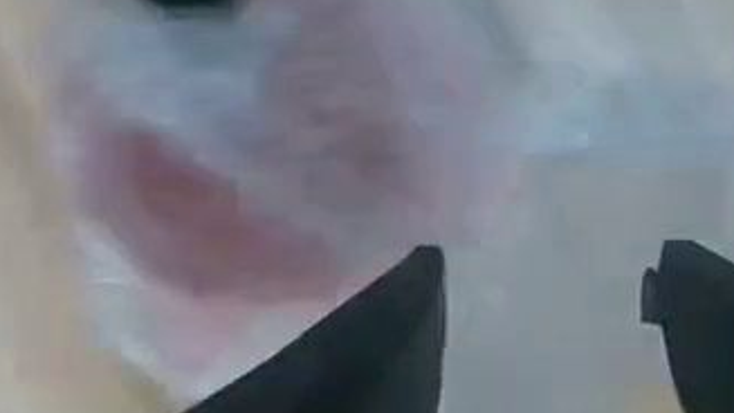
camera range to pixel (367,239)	273 millimeters
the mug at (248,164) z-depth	266 millimeters
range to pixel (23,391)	284 millimeters
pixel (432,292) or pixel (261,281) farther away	pixel (261,281)
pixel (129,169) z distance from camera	266 millimeters
